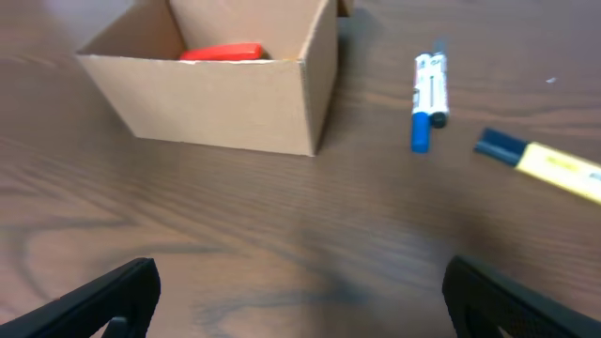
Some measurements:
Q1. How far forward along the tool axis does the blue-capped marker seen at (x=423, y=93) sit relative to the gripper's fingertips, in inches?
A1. 8.8 in.

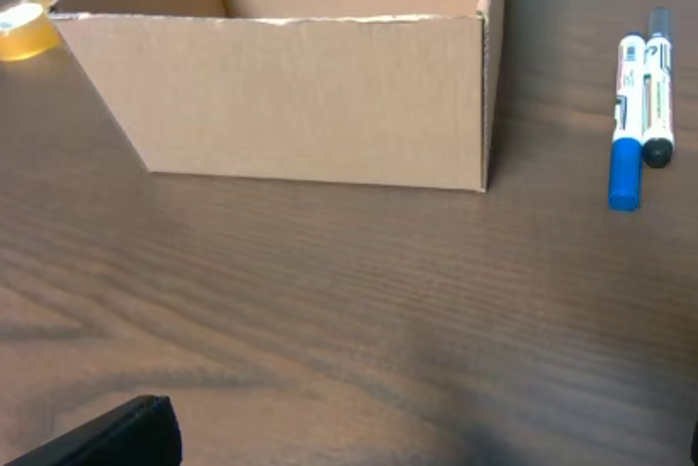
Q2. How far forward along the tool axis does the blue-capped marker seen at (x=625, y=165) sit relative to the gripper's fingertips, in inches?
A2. 7.4 in.

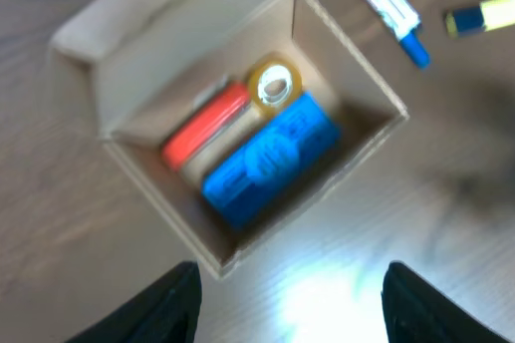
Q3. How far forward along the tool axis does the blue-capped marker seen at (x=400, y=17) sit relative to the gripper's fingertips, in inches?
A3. 11.9 in.

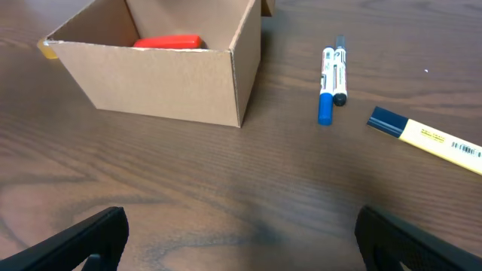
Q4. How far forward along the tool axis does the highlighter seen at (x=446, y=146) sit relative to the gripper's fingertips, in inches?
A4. 5.2 in.

